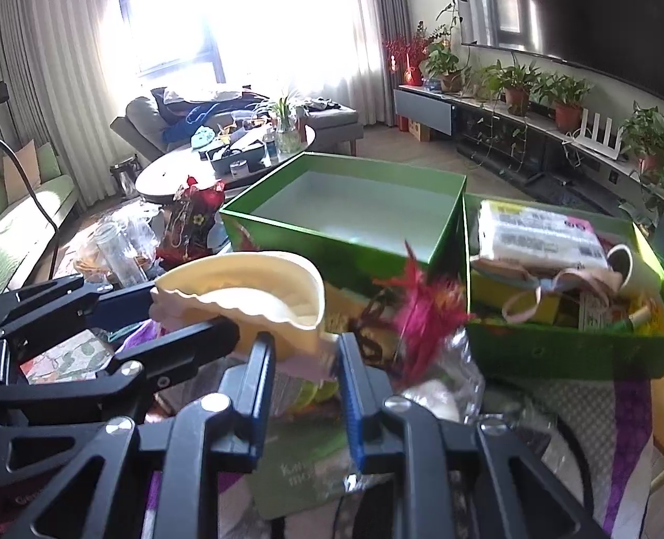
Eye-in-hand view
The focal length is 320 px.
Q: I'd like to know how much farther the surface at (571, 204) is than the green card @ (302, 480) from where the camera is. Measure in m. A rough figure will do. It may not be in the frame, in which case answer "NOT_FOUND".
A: 0.90m
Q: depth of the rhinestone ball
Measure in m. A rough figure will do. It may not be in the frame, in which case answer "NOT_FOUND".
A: NOT_FOUND
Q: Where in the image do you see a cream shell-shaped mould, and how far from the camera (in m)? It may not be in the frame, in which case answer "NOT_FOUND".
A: (250, 292), 0.13m
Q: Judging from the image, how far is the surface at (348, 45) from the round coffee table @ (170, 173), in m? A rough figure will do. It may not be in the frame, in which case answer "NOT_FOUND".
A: 1.85m
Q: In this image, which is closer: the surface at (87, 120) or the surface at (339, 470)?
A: The surface at (339, 470)
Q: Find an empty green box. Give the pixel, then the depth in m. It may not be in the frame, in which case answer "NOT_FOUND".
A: (354, 204), 0.46m
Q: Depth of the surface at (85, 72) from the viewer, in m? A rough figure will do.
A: 1.42m
